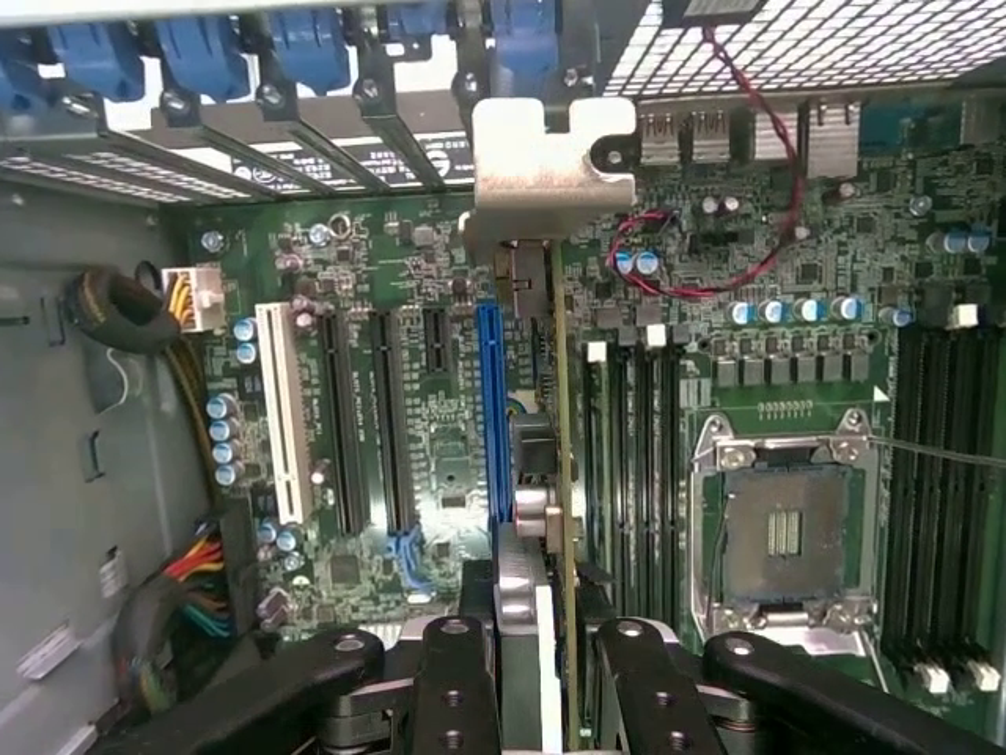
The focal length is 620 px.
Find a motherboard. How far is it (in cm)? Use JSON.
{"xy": [745, 499], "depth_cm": 25.0}
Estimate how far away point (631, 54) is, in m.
0.156
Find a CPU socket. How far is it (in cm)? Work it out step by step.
Pixel: (783, 504)
Endpoints: (689, 532), (877, 532)
Apparent size = 877 - 689 = 188 px
Actual size ≈ 7.8 cm
Depth = focal length * actual size / apparent size = 620 * 7.8 / 188 = 25.7 cm
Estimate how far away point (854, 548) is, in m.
0.254
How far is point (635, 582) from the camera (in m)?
0.256
